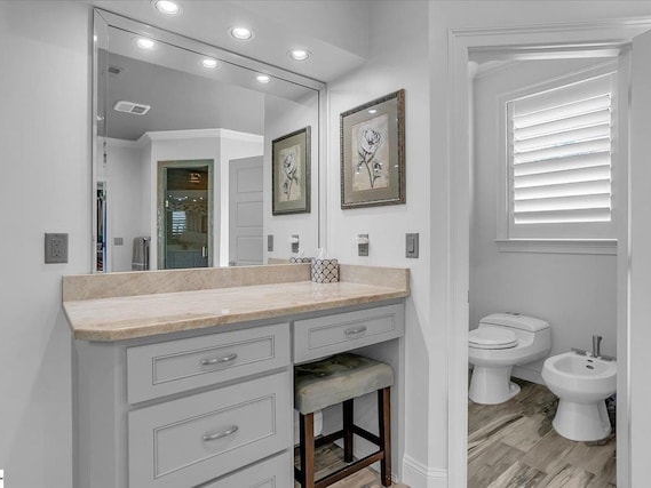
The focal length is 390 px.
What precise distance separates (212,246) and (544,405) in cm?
244

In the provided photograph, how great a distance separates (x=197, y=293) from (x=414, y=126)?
4.17ft

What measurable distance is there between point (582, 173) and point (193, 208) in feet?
8.56

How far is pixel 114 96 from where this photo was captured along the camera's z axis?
63.5 inches

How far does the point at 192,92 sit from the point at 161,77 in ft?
0.48

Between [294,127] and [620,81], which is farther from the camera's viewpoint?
[294,127]

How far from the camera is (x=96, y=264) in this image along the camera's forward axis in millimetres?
1532

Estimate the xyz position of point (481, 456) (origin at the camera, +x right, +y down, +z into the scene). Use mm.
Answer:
(820, 1125, 2073)

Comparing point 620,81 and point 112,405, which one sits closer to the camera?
point 112,405

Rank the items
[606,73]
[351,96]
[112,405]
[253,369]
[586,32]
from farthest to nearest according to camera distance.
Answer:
[606,73]
[351,96]
[586,32]
[253,369]
[112,405]

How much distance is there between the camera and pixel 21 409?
135cm

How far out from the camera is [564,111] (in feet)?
9.27

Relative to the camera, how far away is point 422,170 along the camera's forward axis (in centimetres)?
180

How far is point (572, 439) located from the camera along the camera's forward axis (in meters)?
2.23

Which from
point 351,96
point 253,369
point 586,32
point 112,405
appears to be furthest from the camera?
point 351,96

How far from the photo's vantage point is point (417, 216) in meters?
1.82

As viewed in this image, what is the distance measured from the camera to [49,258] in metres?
1.41

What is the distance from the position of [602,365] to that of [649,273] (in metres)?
1.07

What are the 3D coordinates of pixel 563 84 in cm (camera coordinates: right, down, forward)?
(168, -113, 279)

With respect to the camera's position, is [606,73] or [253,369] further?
[606,73]

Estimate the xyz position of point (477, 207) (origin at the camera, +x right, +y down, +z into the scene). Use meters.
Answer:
(1.29, -0.31, 3.34)

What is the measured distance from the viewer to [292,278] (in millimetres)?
2181

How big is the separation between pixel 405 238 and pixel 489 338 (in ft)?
4.43
